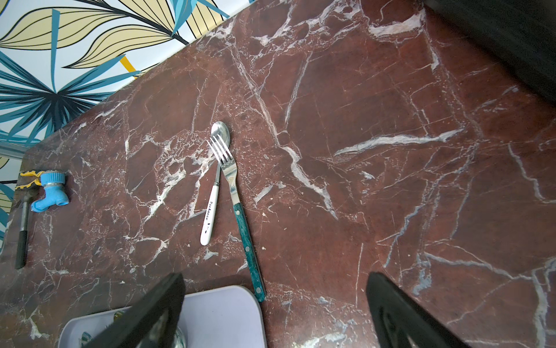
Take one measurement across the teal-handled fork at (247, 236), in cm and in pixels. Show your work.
Real span ≈ 20.9 cm
Opposite edges: (217, 138), (265, 293)
Span in the image = sqrt((265 - 217)^2 + (293 - 138)^2) = 162 px
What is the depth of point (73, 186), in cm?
45.0
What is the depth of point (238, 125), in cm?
31.7
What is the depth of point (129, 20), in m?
0.39
